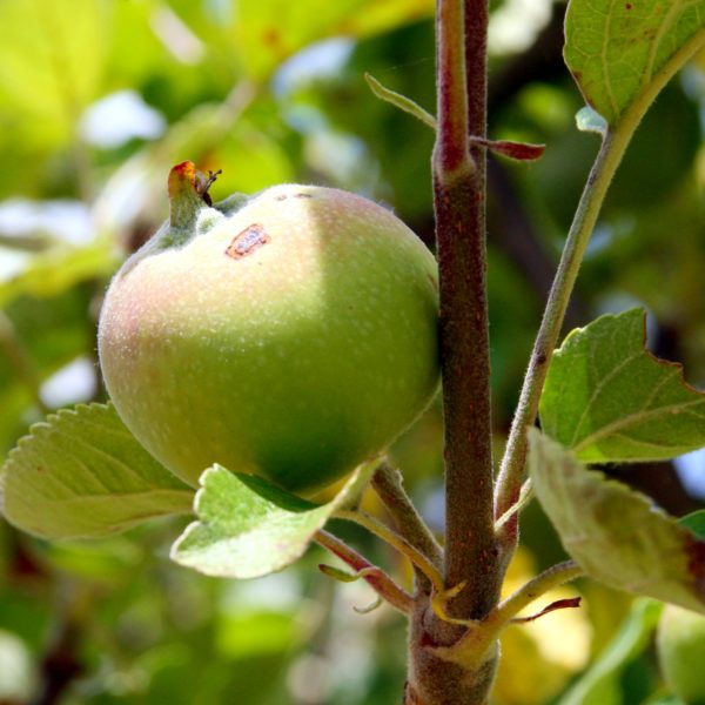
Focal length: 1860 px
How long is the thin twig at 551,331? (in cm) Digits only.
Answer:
6.4
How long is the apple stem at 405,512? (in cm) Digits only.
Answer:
1.7
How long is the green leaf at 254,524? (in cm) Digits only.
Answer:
2.8
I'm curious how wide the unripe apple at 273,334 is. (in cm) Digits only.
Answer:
4.7
